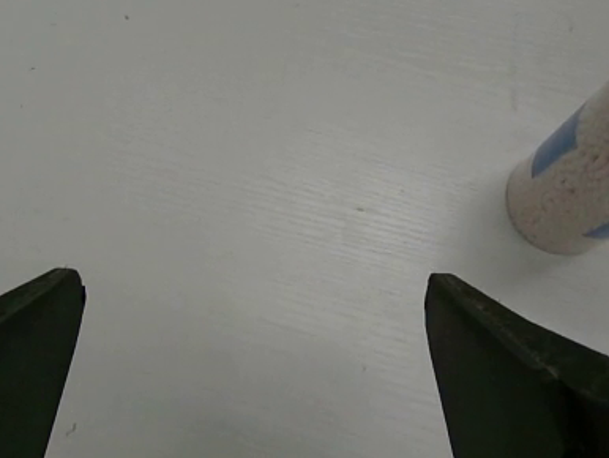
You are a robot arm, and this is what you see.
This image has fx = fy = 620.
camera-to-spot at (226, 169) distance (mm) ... 351
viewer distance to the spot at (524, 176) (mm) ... 325
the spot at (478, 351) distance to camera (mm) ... 114
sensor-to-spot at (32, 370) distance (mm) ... 118
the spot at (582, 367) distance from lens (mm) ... 90
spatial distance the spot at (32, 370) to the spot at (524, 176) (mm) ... 271
